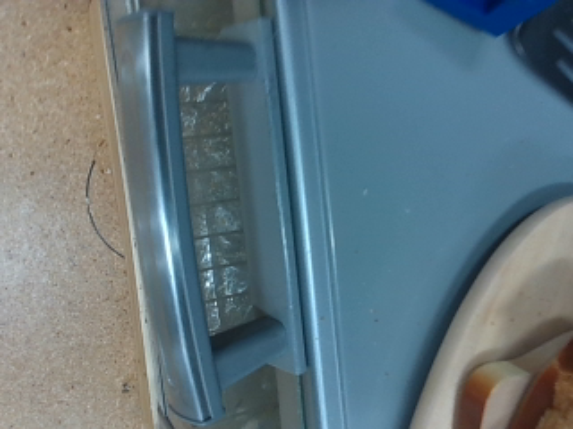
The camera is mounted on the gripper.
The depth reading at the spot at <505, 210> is 23.3 centimetres.
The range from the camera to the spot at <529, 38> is 22.3 centimetres.
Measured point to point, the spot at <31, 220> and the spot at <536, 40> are 33.2 centimetres apart.
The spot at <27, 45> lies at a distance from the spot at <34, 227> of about 12.4 centimetres.
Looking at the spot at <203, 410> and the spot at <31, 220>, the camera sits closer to the spot at <203, 410>.
